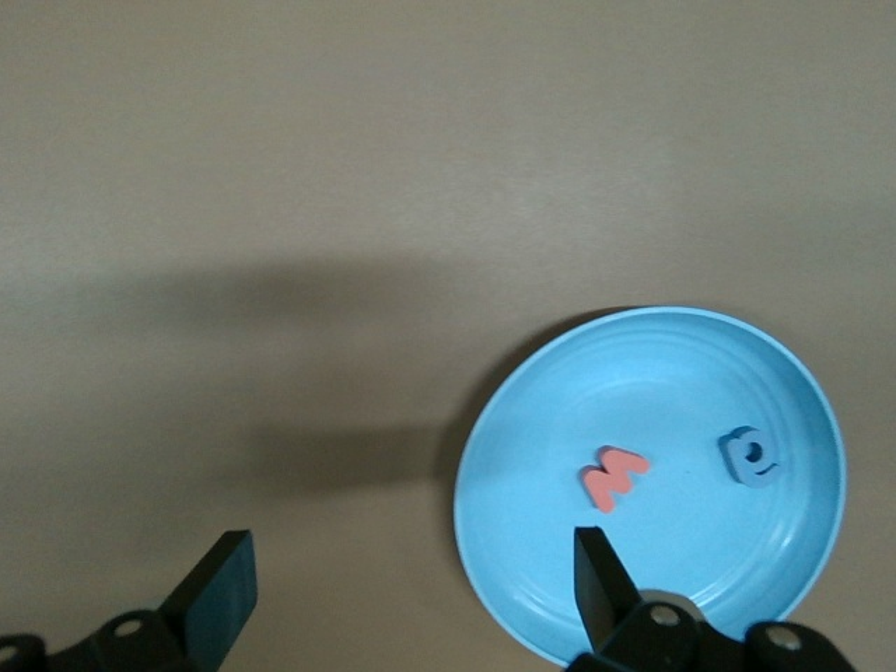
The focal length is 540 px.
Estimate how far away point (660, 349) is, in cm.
27.2
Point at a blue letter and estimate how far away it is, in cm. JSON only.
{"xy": [749, 455], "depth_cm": 28.7}
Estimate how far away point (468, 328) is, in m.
0.275
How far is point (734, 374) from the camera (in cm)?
27.6
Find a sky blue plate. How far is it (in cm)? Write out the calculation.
Location: (658, 364)
Endpoints: (453, 508), (845, 449)
Size in the image = sqrt((845 - 453)**2 + (508 - 449)**2) = 396 px
Physical size ~ 19.5 cm
Depth = focal length * physical size / size in the image = 540 * 19.5 / 396 = 26.6 cm
